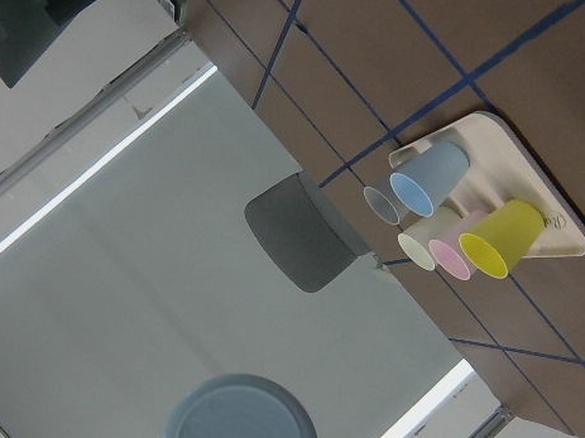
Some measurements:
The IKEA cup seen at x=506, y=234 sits 29 inches from the camera.
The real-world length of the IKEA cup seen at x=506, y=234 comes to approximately 4 inches.
